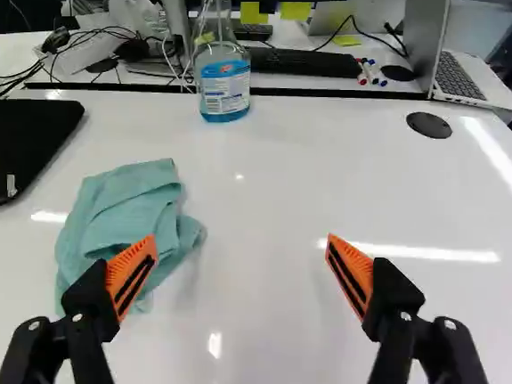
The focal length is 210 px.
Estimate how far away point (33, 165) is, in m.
0.338
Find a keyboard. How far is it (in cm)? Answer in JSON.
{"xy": [453, 79], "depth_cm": 52.6}
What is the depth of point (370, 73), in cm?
54.9
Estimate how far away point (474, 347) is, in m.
0.088
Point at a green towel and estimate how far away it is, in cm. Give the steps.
Pixel: (125, 204)
Opposite edges: (58, 239), (202, 232)
Apparent size = √((202 − 58)² + (239 − 232)²) = 144 px
Real size ≈ 17.1 cm
Distance = focal length × real size / apparent size = 210 × 17.1 / 144 = 24.9 cm
